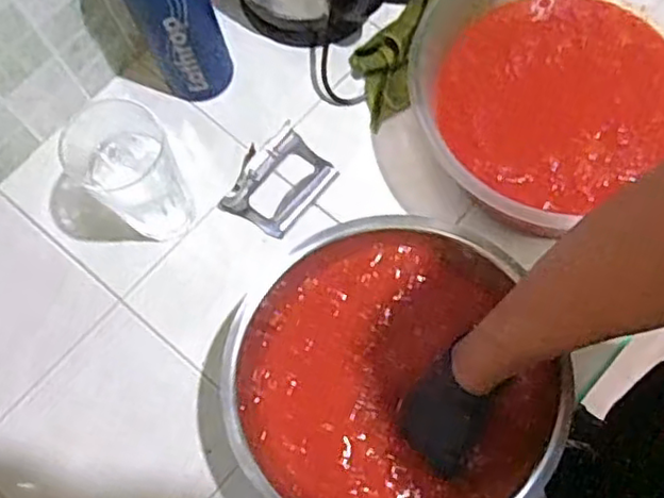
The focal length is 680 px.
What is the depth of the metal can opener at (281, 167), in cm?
69.0
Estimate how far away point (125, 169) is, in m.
0.599
